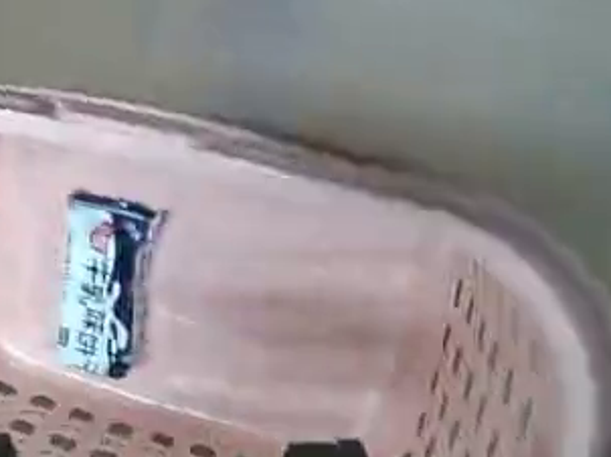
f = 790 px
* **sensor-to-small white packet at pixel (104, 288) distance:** 37.5 centimeters
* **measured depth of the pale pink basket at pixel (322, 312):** 38.9 centimeters
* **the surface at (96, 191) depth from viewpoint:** 38.7 centimeters
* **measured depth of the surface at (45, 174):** 38.8 centimeters
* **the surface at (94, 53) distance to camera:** 37.7 centimeters
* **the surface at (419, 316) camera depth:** 38.3 centimeters
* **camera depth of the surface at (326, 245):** 38.2 centimeters
